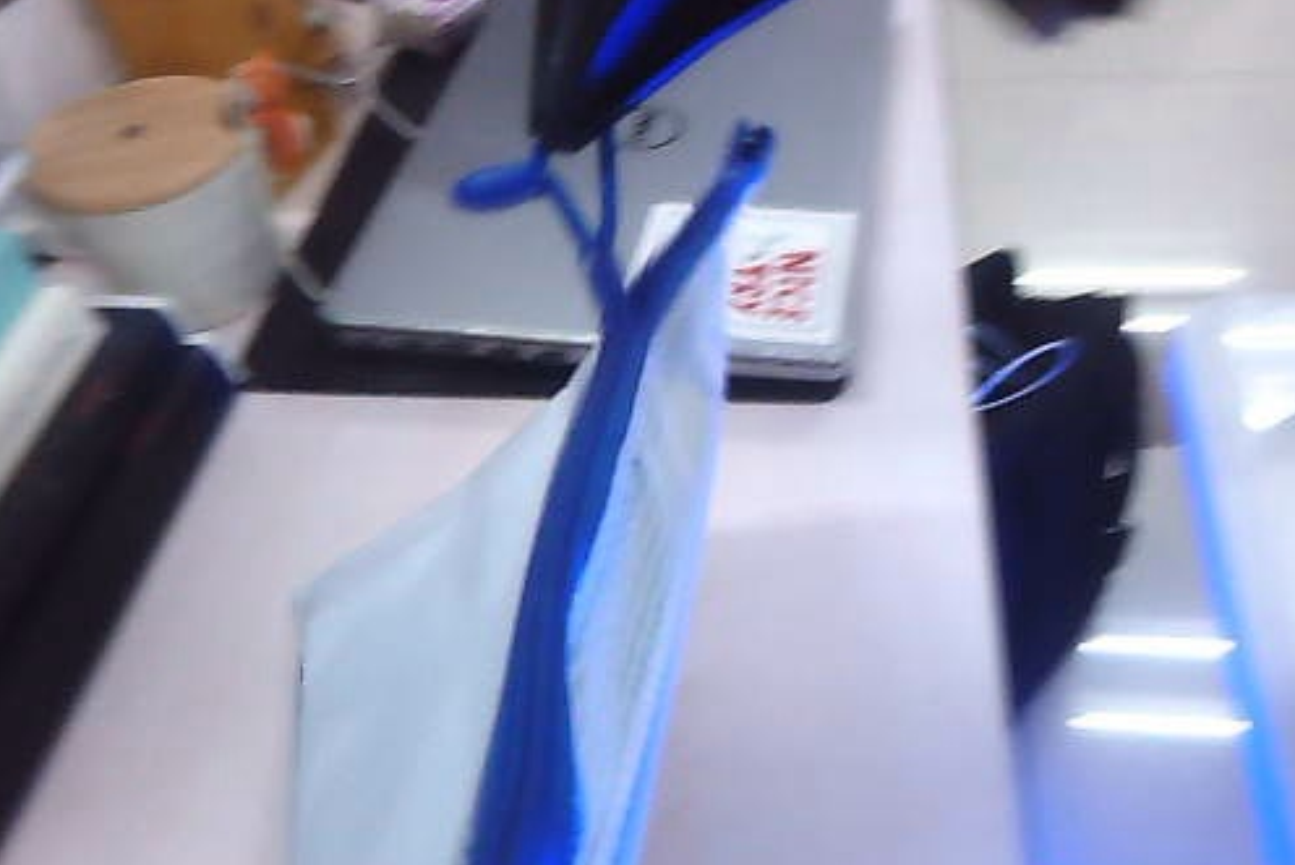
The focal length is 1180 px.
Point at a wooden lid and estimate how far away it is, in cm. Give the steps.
Position in the image: (139, 142)
Edge pixels: (29, 184), (228, 112)
Apparent size = √((228 - 29)² + (184 - 112)²) = 212 px
Actual size ≈ 8.8 cm
Depth = focal length · actual size / apparent size = 1180 · 8.8 / 212 = 49.0 cm
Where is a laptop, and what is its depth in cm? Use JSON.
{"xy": [439, 278], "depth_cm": 51.9}
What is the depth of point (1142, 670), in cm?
118.0
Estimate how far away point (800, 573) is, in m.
0.422
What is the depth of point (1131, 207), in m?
1.723
